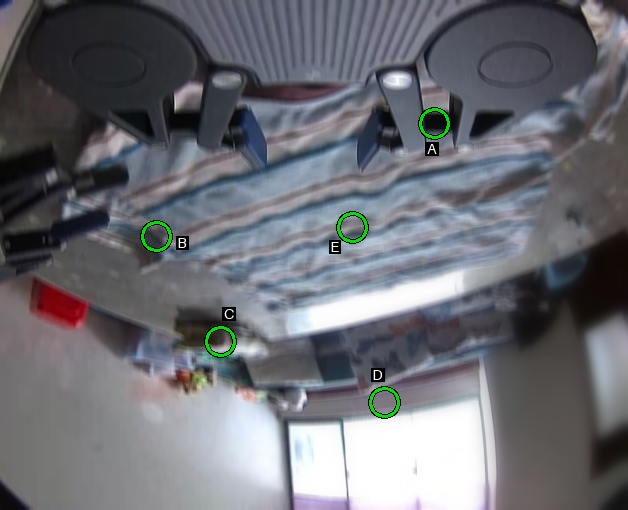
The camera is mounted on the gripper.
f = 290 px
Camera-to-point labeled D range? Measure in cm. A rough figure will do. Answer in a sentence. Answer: The depth of the point labeled D is 234 cm.
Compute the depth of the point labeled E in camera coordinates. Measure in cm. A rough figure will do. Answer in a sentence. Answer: Measured from the camera, the point labeled E is 30 cm away.
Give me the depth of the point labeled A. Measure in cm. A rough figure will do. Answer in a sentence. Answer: The point labeled A sits 9 cm from the camera.
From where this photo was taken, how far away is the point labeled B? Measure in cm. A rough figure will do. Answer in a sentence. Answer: The distance from the camera to the point labeled B is 28 cm.
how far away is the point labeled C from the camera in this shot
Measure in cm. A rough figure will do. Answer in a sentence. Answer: Judging by eye, the point labeled C is 54 cm from the camera.
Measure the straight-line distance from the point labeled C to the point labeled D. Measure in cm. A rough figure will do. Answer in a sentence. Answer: distance from the point labeled C to the point labeled D is roughly 241 cm
